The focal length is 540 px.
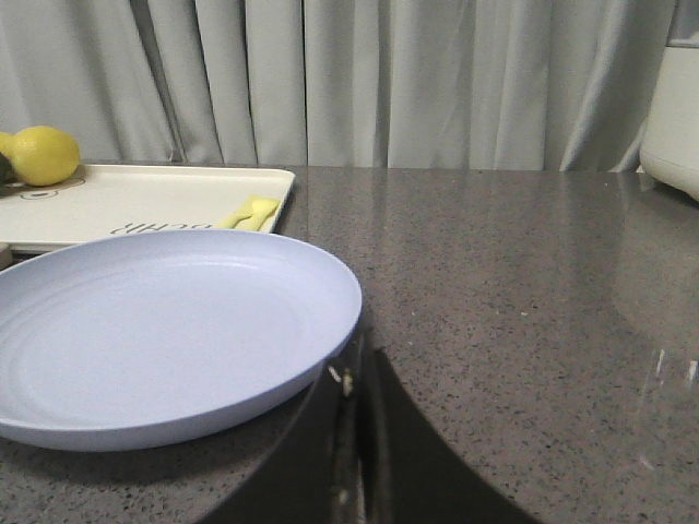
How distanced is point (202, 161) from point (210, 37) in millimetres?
167

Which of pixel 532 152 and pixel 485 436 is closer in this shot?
pixel 485 436

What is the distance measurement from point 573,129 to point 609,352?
1.562 ft

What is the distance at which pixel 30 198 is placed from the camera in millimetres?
568

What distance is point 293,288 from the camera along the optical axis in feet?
1.197

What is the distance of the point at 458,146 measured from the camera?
73.7cm

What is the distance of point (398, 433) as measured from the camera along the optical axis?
0.081m

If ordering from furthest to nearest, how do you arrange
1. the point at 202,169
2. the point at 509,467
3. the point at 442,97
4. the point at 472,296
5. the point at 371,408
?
the point at 442,97 → the point at 202,169 → the point at 472,296 → the point at 509,467 → the point at 371,408

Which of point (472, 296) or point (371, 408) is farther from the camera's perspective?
point (472, 296)

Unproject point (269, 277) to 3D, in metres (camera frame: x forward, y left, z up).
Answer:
(0.380, 0.054, -0.020)

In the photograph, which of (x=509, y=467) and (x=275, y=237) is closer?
(x=509, y=467)

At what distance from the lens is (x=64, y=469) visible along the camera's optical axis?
225mm

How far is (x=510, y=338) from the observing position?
0.327 meters

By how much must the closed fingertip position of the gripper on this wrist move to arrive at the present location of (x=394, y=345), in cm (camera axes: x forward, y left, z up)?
(20.1, -2.6, -2.5)

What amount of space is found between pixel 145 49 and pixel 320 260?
0.497 m

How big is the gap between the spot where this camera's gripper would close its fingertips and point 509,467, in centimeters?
14.5

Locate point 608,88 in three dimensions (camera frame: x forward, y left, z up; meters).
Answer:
(0.683, -0.331, 0.202)

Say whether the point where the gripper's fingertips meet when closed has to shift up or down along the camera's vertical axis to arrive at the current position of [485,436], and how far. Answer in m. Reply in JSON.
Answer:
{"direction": "down", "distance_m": 0.054}

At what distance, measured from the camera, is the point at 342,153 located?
769mm

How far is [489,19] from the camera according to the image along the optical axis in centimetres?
67.0

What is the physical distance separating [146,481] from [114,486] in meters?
0.012

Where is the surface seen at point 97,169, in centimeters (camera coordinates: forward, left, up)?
(66.8, 30.6, 9.8)

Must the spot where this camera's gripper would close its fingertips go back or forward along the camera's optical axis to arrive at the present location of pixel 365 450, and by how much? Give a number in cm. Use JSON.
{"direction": "back", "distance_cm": 2.7}

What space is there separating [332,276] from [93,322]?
0.491ft

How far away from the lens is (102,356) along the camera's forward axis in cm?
30.0

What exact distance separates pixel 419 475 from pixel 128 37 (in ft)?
2.446

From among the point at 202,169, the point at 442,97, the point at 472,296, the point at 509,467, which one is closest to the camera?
the point at 509,467
